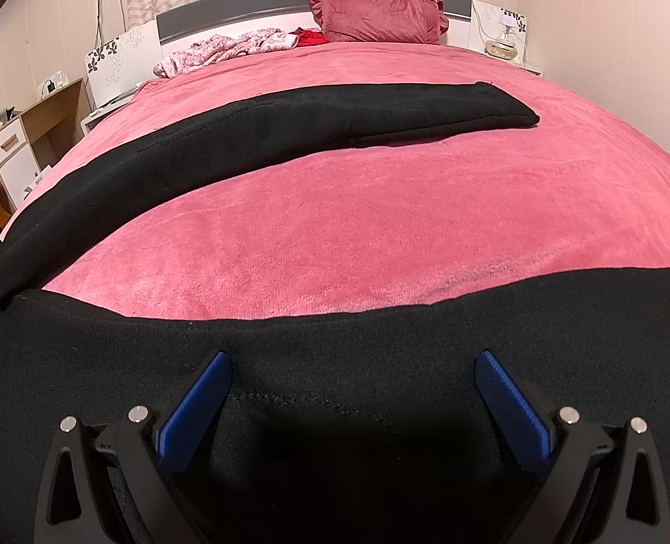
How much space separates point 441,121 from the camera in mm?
241

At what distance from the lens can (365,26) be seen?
3.688 feet

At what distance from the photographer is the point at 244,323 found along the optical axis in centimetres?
11.5

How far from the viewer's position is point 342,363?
99 millimetres

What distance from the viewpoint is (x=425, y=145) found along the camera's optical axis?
0.744 feet

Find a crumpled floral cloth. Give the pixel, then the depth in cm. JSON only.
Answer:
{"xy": [228, 49], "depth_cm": 99.4}

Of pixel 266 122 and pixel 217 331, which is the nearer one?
pixel 217 331

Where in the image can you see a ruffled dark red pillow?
(376, 14)

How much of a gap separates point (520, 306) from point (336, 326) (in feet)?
0.261

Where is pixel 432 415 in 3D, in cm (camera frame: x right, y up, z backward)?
(3.2, -4.8, -8.5)

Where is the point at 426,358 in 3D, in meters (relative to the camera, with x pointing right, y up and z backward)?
(0.032, -0.031, -0.098)

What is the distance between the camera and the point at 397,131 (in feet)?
0.762

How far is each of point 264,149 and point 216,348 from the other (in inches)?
6.54

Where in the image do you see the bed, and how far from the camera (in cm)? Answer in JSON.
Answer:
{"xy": [400, 219], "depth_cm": 16.1}

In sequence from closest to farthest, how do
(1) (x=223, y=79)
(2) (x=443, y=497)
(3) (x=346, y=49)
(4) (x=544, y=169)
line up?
(2) (x=443, y=497)
(4) (x=544, y=169)
(1) (x=223, y=79)
(3) (x=346, y=49)

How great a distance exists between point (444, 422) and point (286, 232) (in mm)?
120

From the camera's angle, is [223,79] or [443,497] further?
[223,79]

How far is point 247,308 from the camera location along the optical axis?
4.89 inches

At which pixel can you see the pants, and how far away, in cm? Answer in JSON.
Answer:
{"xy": [305, 362], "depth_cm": 10.0}

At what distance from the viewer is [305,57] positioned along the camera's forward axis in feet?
2.165

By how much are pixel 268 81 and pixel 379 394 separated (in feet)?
1.734
